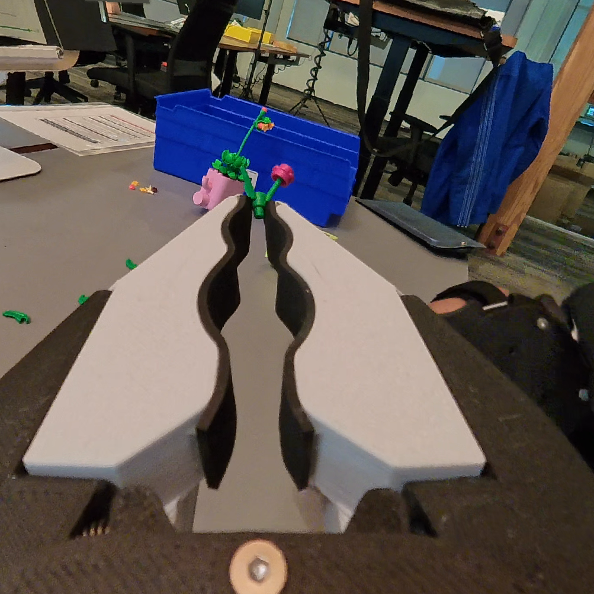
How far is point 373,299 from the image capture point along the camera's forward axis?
0.095 meters

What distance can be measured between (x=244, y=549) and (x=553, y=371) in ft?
0.785

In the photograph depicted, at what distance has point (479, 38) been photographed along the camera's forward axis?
1.598m

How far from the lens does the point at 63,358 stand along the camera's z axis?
0.259 feet

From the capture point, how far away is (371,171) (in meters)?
2.934

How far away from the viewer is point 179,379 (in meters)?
0.077

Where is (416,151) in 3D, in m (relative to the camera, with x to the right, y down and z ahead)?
(0.569, -0.726, 2.291)

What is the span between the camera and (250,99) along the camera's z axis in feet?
15.064

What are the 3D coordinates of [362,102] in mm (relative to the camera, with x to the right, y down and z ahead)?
(242, -754, 1761)

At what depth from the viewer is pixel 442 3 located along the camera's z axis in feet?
5.161

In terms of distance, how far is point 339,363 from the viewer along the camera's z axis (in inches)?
3.23

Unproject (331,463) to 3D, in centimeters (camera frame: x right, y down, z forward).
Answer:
(0.5, 2.4, 7.4)

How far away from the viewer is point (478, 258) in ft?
9.682

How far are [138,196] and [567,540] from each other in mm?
576
